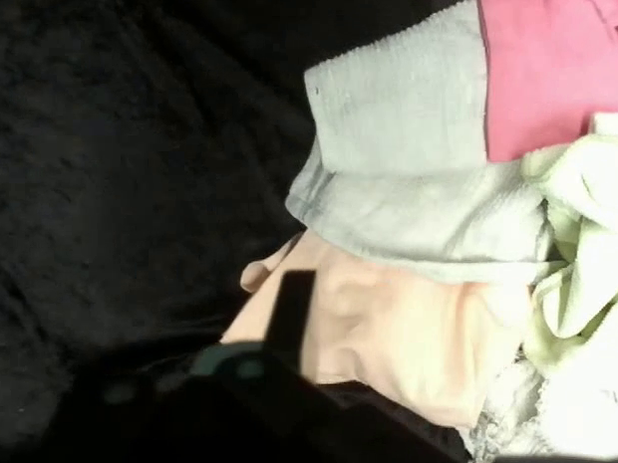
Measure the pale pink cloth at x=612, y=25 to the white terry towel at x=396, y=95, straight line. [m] They're about 0.166 m apart.
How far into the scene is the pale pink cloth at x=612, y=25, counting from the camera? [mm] Maybe 502 mm.
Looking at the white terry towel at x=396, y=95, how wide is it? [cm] 11.0 cm
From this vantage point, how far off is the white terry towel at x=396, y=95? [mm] It's roughly 456 mm from the lens.
